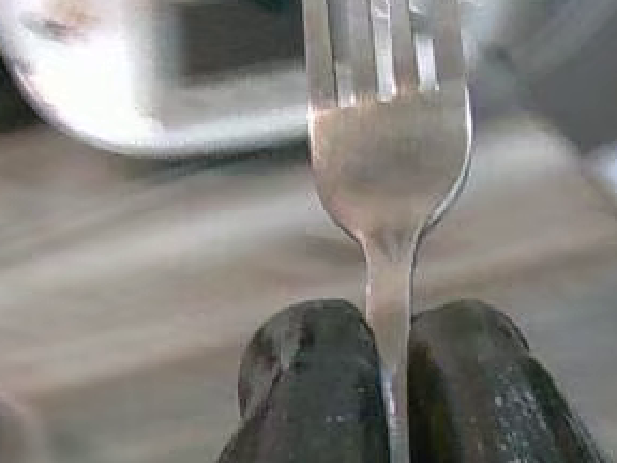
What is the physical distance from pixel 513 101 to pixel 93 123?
0.223 meters

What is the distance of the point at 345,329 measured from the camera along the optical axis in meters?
0.089

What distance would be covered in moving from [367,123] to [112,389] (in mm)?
193

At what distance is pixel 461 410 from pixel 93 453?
20.5cm

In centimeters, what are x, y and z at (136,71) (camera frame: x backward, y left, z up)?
(-45.6, 8.9, 8.2)

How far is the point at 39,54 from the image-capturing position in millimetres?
469

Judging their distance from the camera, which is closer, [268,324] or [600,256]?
[268,324]

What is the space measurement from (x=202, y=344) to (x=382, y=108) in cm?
19.6

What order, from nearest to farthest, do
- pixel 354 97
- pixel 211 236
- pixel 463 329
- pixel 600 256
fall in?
pixel 463 329 → pixel 354 97 → pixel 600 256 → pixel 211 236

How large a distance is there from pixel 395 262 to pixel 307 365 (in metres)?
0.037

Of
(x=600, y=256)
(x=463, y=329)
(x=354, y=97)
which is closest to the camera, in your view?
(x=463, y=329)

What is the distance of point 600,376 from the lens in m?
0.248

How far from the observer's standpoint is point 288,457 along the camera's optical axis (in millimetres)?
66

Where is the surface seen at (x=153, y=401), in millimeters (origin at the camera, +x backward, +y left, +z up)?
(-277, 50, -55)

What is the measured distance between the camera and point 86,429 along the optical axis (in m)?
0.266

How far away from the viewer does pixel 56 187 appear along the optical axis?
1.613 ft

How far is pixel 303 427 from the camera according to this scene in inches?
2.72

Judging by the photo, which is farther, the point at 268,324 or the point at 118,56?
the point at 118,56

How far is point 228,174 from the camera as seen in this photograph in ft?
1.484

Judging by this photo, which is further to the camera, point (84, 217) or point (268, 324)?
point (84, 217)

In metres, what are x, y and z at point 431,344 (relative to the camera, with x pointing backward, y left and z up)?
(-0.085, -0.012, -0.011)

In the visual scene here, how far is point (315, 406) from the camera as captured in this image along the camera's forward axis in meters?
0.072
